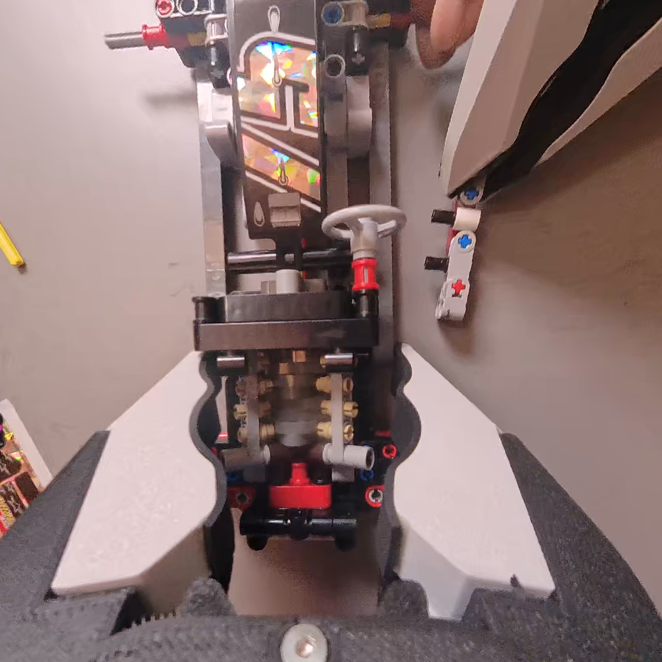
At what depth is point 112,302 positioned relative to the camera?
16.7 centimetres

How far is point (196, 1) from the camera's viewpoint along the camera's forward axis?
0.14 meters

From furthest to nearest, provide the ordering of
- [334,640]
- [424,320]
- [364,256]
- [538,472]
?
1. [424,320]
2. [364,256]
3. [538,472]
4. [334,640]

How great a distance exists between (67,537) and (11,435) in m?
0.14

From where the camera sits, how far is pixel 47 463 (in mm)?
162

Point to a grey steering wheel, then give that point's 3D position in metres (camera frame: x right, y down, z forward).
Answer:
(364,220), at (0.009, -0.030, 0.117)

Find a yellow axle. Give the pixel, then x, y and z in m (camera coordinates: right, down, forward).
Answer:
(4, 241), at (-0.139, -0.036, 0.165)

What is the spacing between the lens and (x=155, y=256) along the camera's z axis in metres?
0.17

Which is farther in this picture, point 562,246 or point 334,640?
point 562,246

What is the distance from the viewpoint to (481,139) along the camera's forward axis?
12.9 cm

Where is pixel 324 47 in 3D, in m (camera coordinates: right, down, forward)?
(-0.003, -0.090, 0.142)

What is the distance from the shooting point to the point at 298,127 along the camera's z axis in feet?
0.39

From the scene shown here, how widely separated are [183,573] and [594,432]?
16.3 centimetres

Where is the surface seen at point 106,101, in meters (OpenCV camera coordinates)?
(-0.094, -0.093, 0.172)

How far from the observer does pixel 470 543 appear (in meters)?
0.06

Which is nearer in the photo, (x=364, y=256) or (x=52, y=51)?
(x=364, y=256)

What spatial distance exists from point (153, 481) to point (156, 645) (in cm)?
3.4

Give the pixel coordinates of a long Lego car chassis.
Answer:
[280,117]

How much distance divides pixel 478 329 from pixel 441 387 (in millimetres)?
64

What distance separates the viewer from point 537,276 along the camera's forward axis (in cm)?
16.4
